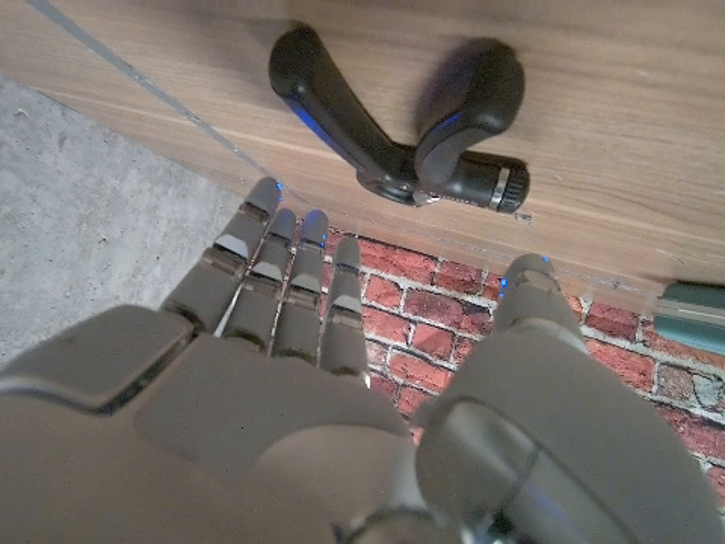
Is the point at <591, 316> in front of the grip strengthener at <349, 118>, as seen from the camera?

No

Judging by depth only, is the point at <617, 248> nearer to the viewer than the point at <200, 153>?

Yes

If you measured straight from the point at <322, 108> to the point at <408, 349> with a ruler, what would you get? A rough figure will do. Don't use digits.

Sixty-nine centimetres

Which one is more in the foreground, the point at <0, 37> or the point at <561, 83>?

The point at <561, 83>

What's nearer the camera in this picture, the point at <408, 349> or the point at <322, 108>?

The point at <322, 108>

How far is the point at <617, 248> located from the point at <591, 316>? A rough figure will do. Don't use digits.

Forty-eight centimetres

Judging from the image, how far is the point at <0, 37> from the grip strengthener at <349, 118>? A rough figure will do. Don't use digits.

Twenty-five centimetres

